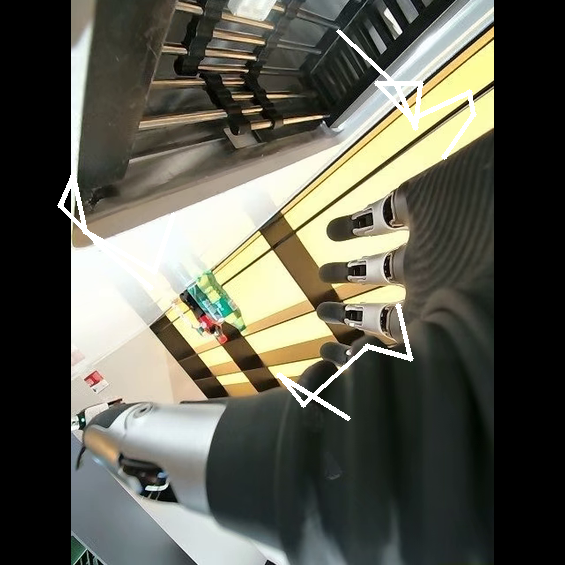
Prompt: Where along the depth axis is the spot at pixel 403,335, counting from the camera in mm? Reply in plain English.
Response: The z-distance from the camera to the spot at pixel 403,335 is 69mm.

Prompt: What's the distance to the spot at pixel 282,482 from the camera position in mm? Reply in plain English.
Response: The distance from the camera to the spot at pixel 282,482 is 64mm.

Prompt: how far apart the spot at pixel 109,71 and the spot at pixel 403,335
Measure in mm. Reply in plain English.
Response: Measured in 3D, the distance from the spot at pixel 109,71 to the spot at pixel 403,335 is 112mm.

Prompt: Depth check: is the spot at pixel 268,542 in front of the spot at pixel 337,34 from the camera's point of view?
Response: Yes

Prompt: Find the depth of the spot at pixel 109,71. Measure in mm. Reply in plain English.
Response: The z-distance from the camera to the spot at pixel 109,71 is 82mm.

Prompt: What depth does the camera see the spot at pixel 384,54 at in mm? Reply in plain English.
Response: The camera sees the spot at pixel 384,54 at a depth of 372mm.

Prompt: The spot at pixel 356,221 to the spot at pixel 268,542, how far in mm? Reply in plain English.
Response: From the spot at pixel 356,221 to the spot at pixel 268,542 it is 140mm.

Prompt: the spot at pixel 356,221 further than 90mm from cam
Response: Yes

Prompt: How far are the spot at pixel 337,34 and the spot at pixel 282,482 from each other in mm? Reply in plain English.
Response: Between the spot at pixel 337,34 and the spot at pixel 282,482, the distance is 527mm.

